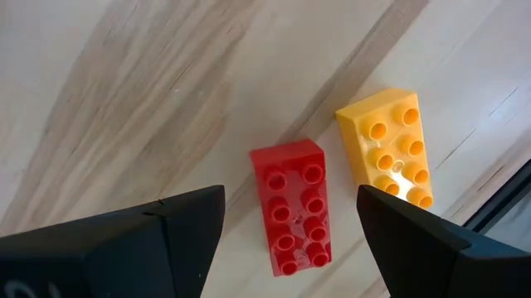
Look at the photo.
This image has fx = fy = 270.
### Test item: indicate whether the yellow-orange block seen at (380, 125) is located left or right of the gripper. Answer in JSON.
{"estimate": "right"}

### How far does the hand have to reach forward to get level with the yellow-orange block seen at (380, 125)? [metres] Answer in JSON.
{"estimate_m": 0.032}

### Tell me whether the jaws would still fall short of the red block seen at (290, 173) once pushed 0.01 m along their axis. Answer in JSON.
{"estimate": true}

